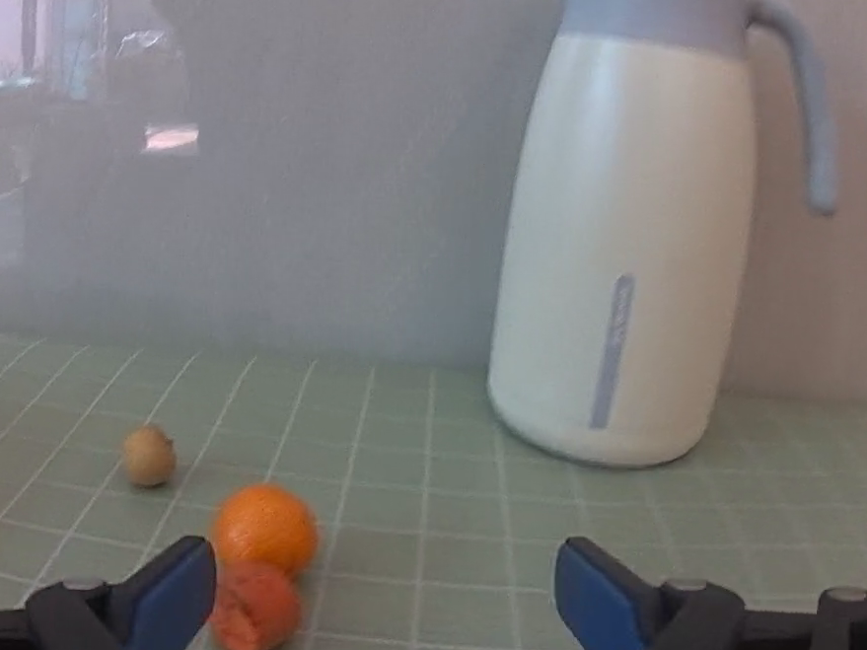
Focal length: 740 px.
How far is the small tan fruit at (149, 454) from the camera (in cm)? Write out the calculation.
Physical span: about 2.8 cm
Edge pixels: (149, 424), (149, 486)
Apparent span = 486 - 424 = 62 px
Depth = focal length * physical span / apparent span = 740 * 2.8 / 62 = 33.4 cm
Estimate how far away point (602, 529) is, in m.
0.314
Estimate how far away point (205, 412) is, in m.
0.385
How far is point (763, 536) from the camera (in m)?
0.309
